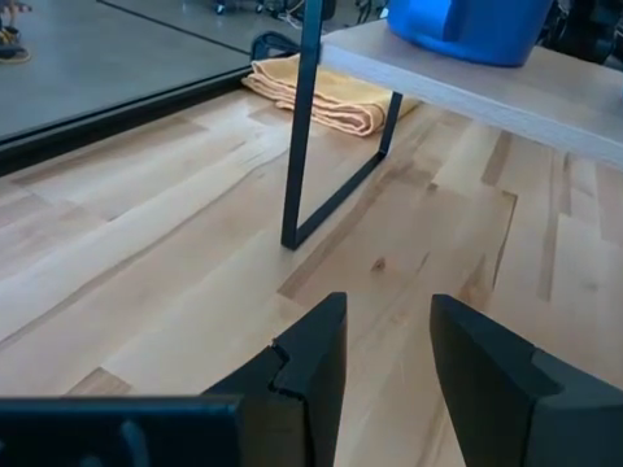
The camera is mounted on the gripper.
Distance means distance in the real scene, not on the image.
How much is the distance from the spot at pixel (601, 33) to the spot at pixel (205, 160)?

About 0.579 m.

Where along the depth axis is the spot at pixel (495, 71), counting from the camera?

About 0.243 m.

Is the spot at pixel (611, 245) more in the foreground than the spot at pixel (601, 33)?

Yes.

